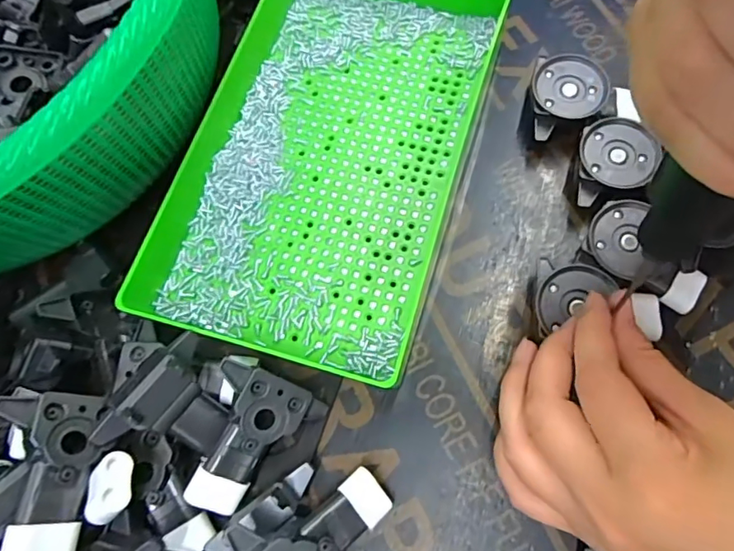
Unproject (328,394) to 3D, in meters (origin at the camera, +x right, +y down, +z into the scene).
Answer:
(-0.018, 0.061, 0.272)

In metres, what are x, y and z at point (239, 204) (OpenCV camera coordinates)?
(-0.071, -0.042, 0.304)

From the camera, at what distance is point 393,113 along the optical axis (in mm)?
310

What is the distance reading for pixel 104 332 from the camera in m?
0.292

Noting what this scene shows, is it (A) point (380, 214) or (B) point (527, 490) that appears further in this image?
(A) point (380, 214)

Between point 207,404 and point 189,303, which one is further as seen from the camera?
point 189,303

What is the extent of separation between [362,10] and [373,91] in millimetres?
63

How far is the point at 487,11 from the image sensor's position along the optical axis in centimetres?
30.9

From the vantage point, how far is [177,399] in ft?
0.817

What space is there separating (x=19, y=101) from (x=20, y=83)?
0.050 ft

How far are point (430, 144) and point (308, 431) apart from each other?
0.572 ft

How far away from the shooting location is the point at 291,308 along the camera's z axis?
0.929 feet

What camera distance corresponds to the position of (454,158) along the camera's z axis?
0.967 ft

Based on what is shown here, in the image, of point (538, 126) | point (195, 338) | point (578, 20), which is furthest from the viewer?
point (578, 20)

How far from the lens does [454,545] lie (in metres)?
0.248

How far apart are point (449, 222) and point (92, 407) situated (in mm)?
198

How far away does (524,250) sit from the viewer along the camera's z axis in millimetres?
284

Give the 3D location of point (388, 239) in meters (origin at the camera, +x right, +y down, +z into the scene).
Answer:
(0.013, -0.021, 0.286)

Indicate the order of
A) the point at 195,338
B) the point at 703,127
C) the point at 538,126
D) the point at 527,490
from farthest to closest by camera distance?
the point at 538,126
the point at 195,338
the point at 527,490
the point at 703,127

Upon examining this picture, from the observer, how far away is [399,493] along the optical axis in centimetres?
25.9

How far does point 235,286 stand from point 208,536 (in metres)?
0.122

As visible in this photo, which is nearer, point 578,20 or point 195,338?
point 195,338

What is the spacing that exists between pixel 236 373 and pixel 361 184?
0.124 m
